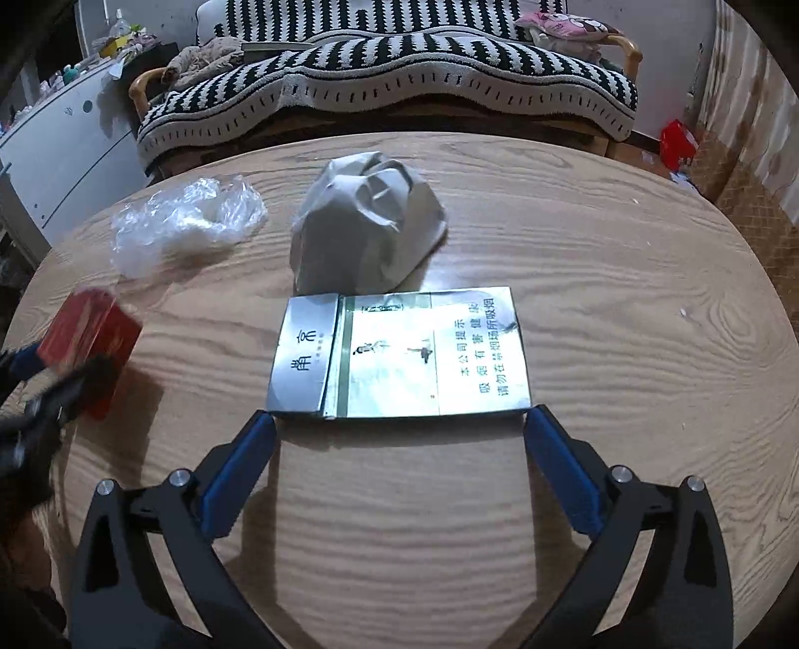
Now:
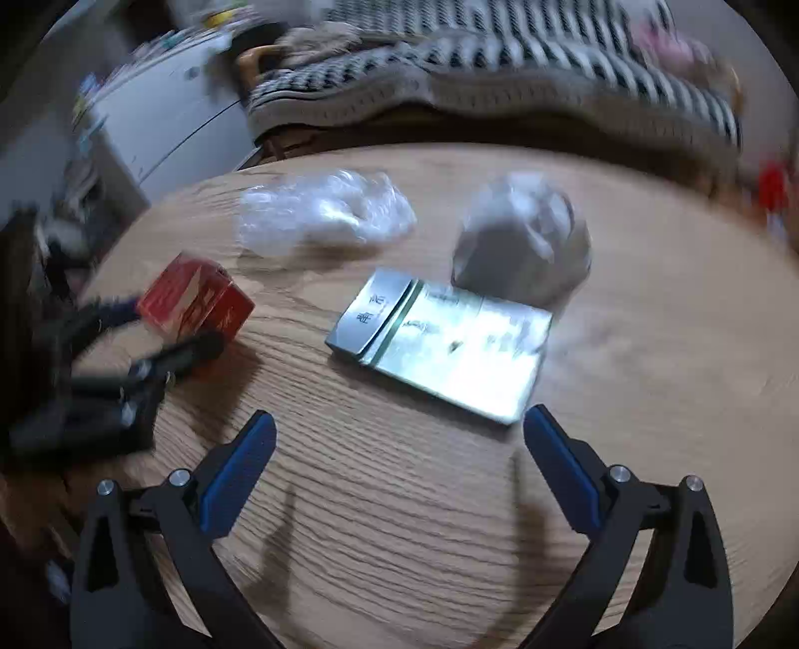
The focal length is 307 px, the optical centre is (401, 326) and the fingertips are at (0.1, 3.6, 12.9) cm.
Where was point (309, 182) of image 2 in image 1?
[167, 195]
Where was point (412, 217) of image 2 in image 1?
[263, 212]
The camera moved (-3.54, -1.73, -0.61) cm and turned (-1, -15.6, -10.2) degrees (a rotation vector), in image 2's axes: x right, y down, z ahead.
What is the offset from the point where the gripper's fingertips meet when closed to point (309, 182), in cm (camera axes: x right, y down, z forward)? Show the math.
Match in image 1: (167, 195)
Lens distortion: too large to triangulate
Depth ≈ 21.2 cm
Right of the camera ≈ -7.1 cm
Down from the camera ≈ -11.2 cm
Offset = (right, down, depth) - fingertips = (-7.1, -11.2, 21.2) - (0.1, 3.6, 12.9) = (-7.2, -14.8, 8.3) cm
Is that point where the fingertips would close? no
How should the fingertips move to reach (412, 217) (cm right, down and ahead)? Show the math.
Match in image 1: (263, 212)
Lens distortion: too large to triangulate
Depth ≈ 22.0 cm
Right of the camera ≈ 0.8 cm
Down from the camera ≈ -8.2 cm
Offset = (right, down, depth) - fingertips = (0.8, -8.2, 22.0) - (0.1, 3.6, 12.9) = (0.7, -11.8, 9.1) cm
Is that point where the fingertips would close? no
